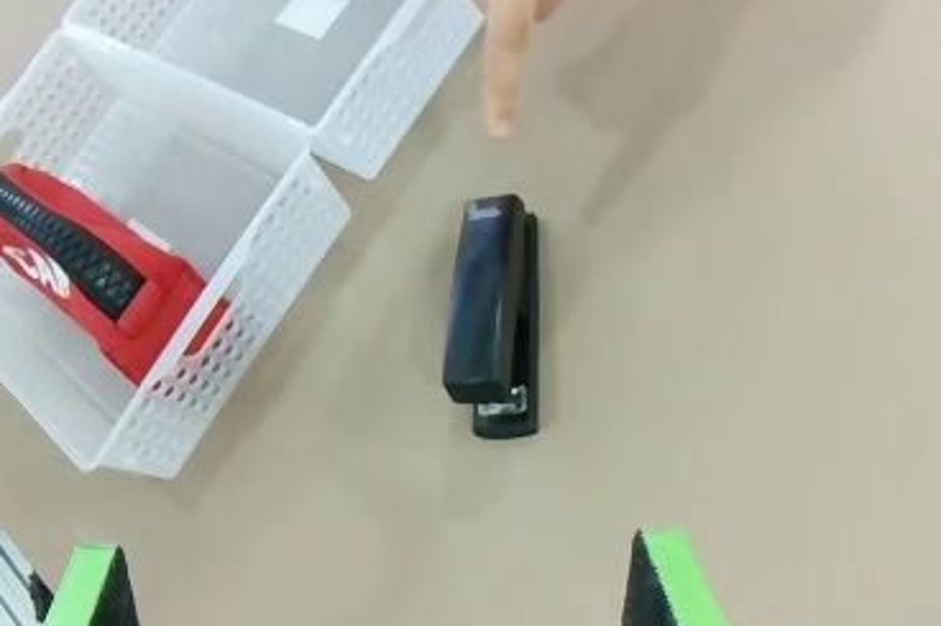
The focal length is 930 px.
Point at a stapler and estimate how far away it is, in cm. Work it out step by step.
Location: (492, 302)
Endpoints: (490, 198), (490, 438)
Apparent size = 438 - 198 = 240 px
True size: about 11.9 cm
Depth = focal length * true size / apparent size = 930 * 11.9 / 240 = 46.1 cm
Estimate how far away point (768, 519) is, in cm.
37.7
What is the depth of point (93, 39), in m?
0.616
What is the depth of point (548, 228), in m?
0.485
